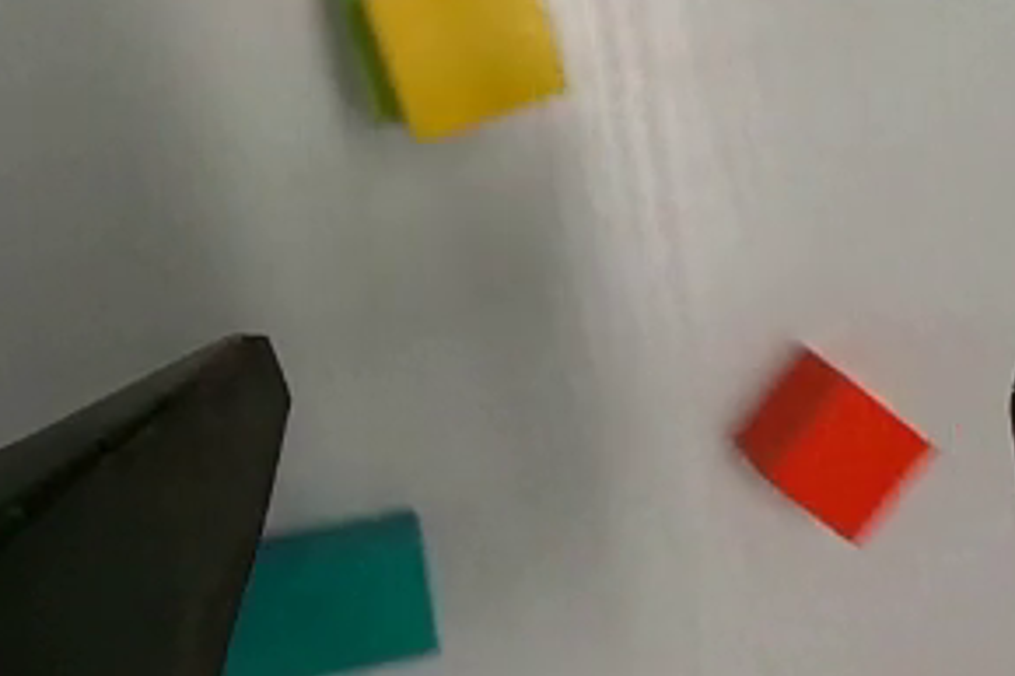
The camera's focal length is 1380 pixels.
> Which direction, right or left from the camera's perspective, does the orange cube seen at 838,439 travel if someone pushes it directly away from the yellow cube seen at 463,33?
right
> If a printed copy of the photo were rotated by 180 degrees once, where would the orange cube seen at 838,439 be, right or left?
left
